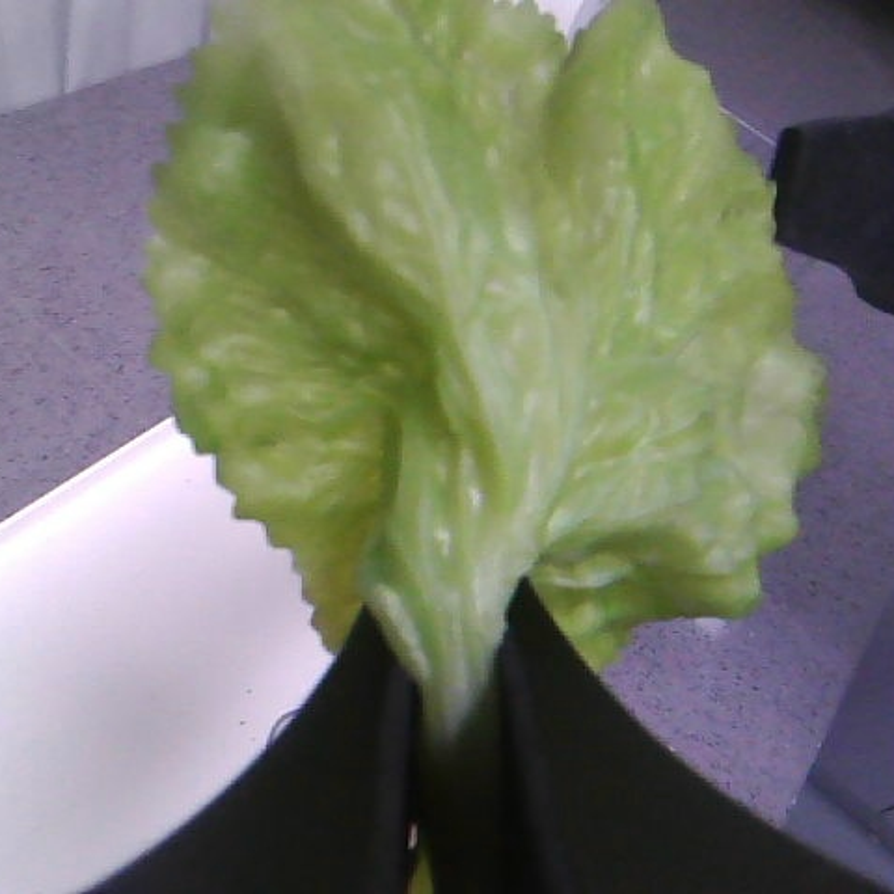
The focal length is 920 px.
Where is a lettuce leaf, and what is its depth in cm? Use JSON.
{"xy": [466, 278], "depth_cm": 9.7}
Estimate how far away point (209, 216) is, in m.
0.106
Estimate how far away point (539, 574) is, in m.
0.119
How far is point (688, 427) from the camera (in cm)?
11.6
